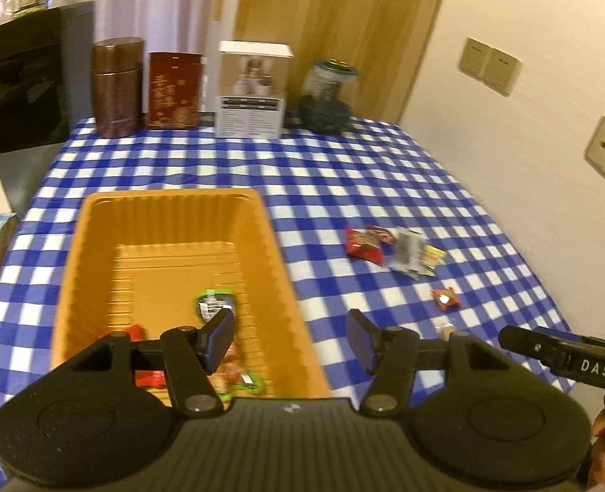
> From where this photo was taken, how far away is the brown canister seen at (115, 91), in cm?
around 44.8 cm
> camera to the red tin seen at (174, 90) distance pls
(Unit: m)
around 0.504 m
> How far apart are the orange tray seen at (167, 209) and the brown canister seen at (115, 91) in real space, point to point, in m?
around 0.329 m
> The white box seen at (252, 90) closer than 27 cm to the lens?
no
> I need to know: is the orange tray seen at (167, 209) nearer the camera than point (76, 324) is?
no
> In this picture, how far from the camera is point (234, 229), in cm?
around 38.2 cm
